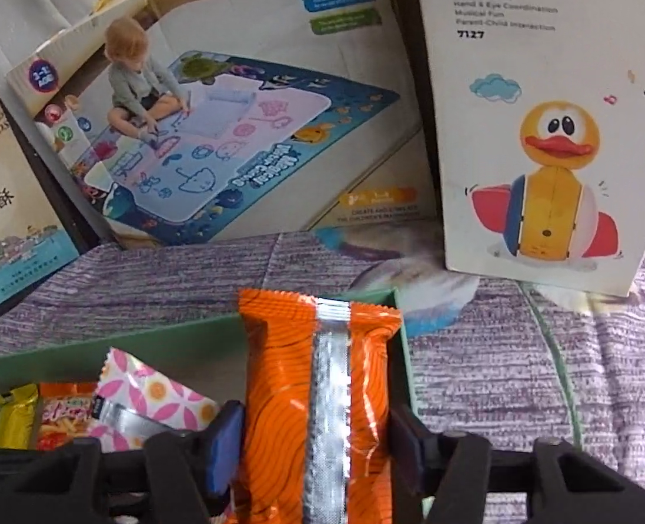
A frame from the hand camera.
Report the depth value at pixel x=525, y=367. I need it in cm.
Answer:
23.5 cm
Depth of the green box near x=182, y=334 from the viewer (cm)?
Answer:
25.6 cm
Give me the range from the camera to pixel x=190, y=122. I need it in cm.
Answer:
30.4 cm
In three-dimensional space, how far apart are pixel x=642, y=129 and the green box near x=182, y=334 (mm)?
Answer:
284 mm
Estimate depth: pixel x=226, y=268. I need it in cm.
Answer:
36.2 cm
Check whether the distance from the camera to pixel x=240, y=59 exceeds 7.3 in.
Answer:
yes
